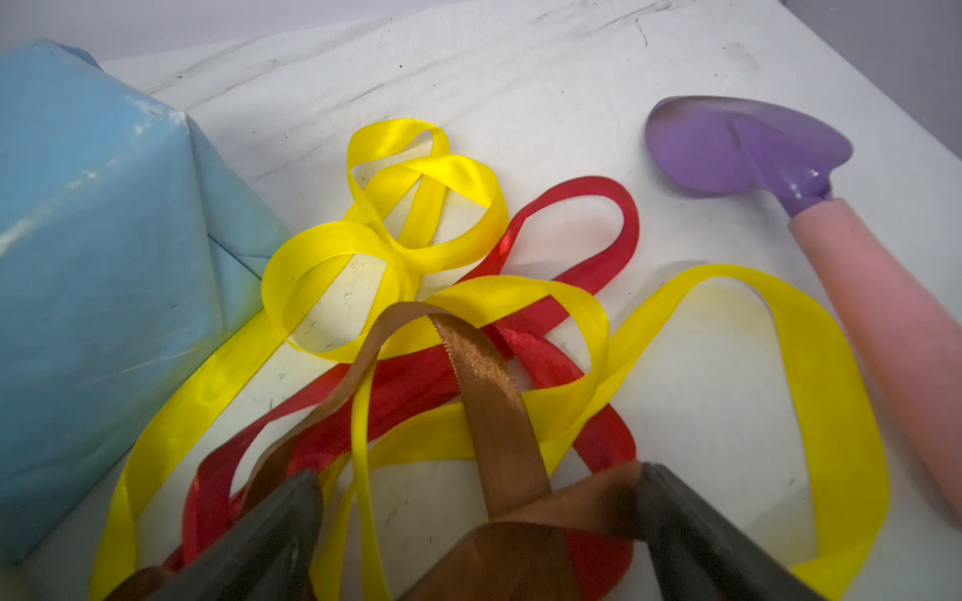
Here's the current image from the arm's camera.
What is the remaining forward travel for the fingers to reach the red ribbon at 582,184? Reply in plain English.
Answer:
Something like 96mm.
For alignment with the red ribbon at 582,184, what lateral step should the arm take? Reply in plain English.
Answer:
About 48mm to the right.
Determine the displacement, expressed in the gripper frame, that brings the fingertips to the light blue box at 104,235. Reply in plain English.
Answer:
Roughly 112mm to the left, 57mm up and 34mm forward.
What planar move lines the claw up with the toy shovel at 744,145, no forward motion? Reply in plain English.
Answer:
Correction is 117mm to the right and 76mm up.
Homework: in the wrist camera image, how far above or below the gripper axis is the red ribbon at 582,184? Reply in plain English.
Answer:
Estimate: 61mm up.
